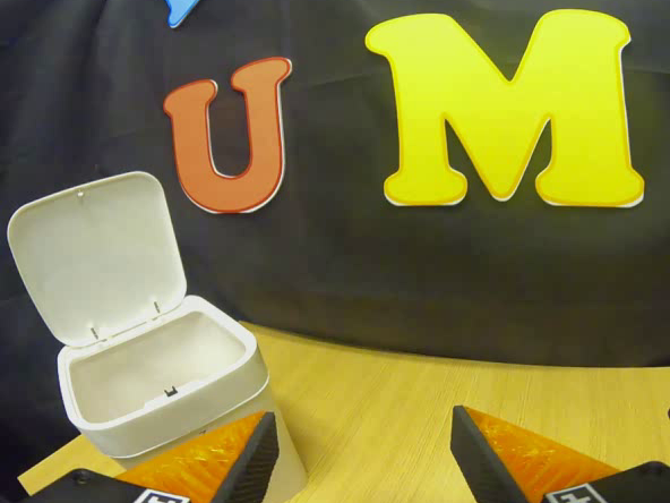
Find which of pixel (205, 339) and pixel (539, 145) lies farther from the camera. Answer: Pixel (205, 339) is the farther one.
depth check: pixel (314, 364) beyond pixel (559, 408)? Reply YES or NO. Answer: YES.
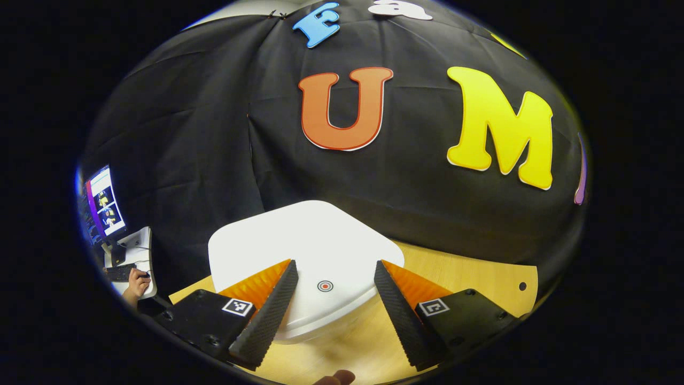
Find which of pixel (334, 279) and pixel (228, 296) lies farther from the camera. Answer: Pixel (334, 279) is the farther one.
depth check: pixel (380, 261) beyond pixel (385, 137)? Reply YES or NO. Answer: NO.
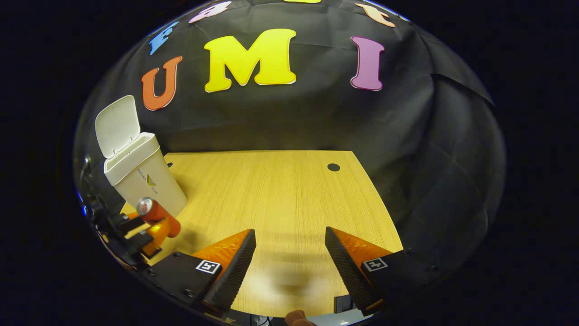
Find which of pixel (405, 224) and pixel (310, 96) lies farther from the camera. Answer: Pixel (405, 224) is the farther one.
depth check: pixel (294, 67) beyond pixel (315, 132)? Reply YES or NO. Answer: NO.
